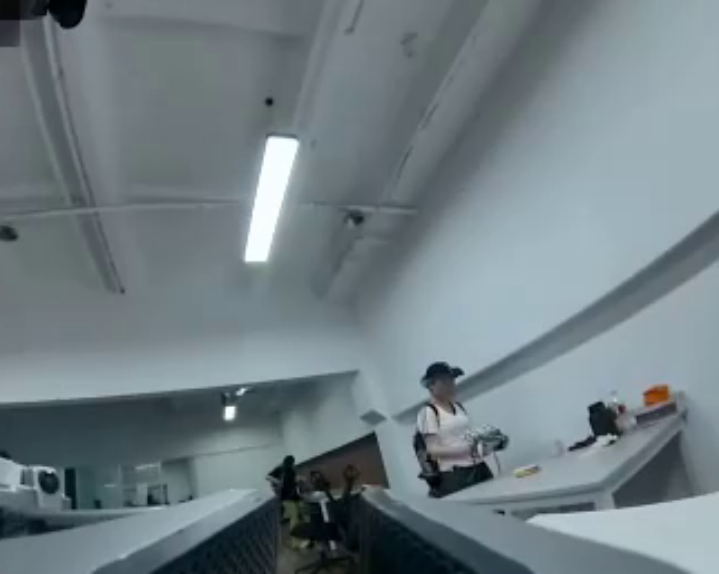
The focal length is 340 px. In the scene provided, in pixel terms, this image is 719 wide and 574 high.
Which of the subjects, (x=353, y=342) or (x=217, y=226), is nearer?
(x=217, y=226)

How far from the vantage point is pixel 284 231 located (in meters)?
3.321

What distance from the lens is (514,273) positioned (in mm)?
2294

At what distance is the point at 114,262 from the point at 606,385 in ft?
13.789

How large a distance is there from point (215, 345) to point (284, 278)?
1.146 meters

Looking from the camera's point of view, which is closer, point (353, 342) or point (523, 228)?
point (523, 228)

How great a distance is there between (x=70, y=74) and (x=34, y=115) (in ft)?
1.606

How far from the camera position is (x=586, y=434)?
6.107 ft

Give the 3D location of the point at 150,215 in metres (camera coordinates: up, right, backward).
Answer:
(0.679, -1.844, -2.672)

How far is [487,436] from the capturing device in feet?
5.937

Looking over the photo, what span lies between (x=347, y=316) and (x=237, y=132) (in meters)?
2.576

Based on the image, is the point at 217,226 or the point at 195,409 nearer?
the point at 217,226

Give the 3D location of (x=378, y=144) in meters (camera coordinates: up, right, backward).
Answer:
(1.186, 0.173, -2.748)

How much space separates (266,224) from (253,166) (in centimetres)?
61.2

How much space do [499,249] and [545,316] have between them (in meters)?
0.590

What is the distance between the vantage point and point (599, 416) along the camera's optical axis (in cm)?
156.7

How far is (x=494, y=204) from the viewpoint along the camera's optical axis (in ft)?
7.916

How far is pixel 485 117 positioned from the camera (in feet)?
7.855

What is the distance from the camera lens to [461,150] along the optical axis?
2.650 meters

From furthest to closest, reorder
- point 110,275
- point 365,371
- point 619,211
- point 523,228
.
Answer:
point 365,371
point 110,275
point 523,228
point 619,211

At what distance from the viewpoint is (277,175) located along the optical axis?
209.8 cm

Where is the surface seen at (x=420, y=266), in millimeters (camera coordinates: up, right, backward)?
(191, 577, -3193)

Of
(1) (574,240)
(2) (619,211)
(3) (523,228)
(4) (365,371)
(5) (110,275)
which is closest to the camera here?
(2) (619,211)
